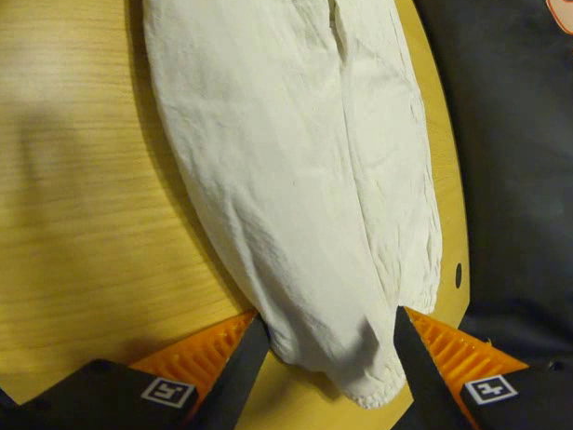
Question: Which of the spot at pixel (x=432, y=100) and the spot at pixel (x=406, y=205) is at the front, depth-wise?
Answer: the spot at pixel (x=406, y=205)

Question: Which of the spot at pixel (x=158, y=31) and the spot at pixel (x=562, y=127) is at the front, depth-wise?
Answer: the spot at pixel (x=158, y=31)

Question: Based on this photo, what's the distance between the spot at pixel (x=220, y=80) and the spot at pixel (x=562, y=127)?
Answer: 0.683 metres

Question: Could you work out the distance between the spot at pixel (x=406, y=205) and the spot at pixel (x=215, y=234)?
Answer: 0.211 metres

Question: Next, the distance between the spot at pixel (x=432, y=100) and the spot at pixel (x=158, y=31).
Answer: 0.537 metres

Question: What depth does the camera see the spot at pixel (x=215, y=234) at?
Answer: 0.123 metres

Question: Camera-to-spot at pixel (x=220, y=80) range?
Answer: 0.110 metres

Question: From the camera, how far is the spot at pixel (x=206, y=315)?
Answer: 0.127 metres

